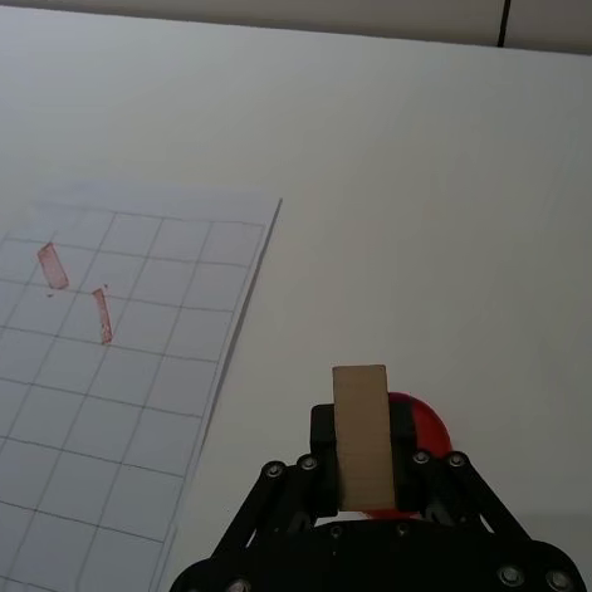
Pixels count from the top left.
Measure the stamp at pixel column 361, row 436 for me, longest side. Measure in centimeters.
=> 4.6 cm
I'm about to grab the stamp at pixel column 361, row 436. How wide is it in centimeters?
=> 1.7 cm
